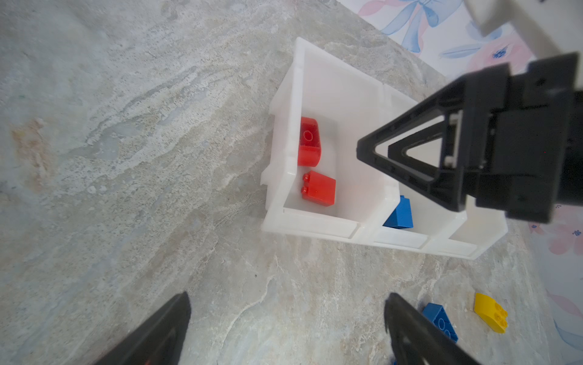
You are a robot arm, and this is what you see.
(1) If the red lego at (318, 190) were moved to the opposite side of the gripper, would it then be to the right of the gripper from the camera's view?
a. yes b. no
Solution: b. no
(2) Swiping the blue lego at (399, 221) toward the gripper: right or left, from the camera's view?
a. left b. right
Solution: a. left
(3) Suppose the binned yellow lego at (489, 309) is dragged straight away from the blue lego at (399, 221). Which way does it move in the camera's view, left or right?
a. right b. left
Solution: a. right
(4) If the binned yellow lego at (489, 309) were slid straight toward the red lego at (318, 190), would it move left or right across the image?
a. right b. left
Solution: b. left
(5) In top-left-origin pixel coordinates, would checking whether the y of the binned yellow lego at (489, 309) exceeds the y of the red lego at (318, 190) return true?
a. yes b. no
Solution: a. yes
